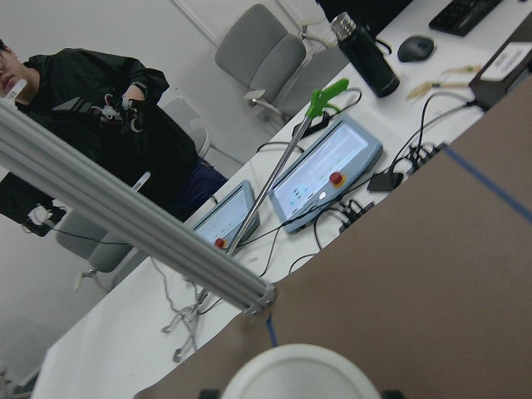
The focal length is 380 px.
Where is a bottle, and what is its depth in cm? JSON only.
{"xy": [357, 45], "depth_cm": 90.0}
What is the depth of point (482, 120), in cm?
59.6
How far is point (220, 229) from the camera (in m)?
1.140
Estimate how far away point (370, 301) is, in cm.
55.2
